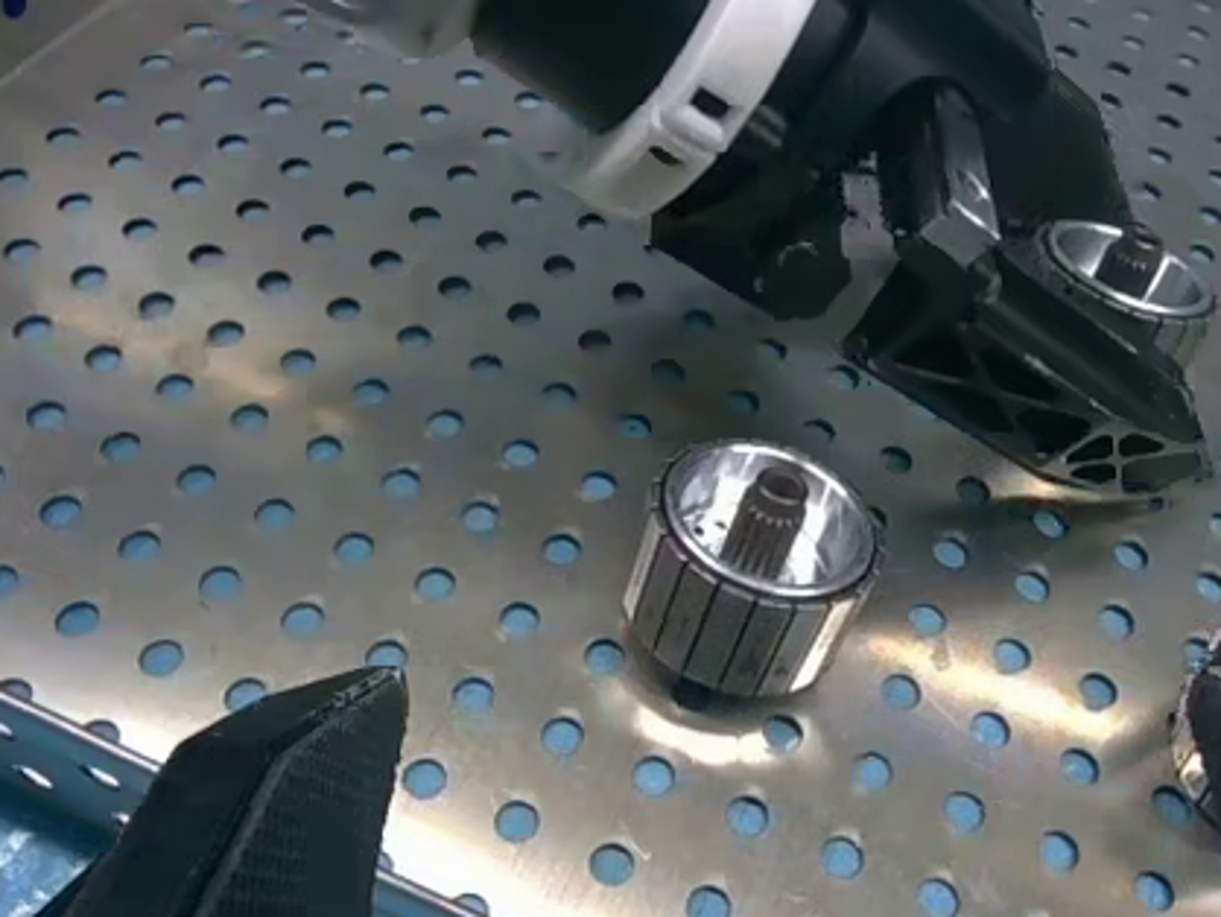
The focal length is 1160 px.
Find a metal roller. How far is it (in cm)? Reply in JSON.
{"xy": [760, 550], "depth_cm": 16.5}
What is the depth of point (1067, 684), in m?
0.193
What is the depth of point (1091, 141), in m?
0.204
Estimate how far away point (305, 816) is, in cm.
8.0
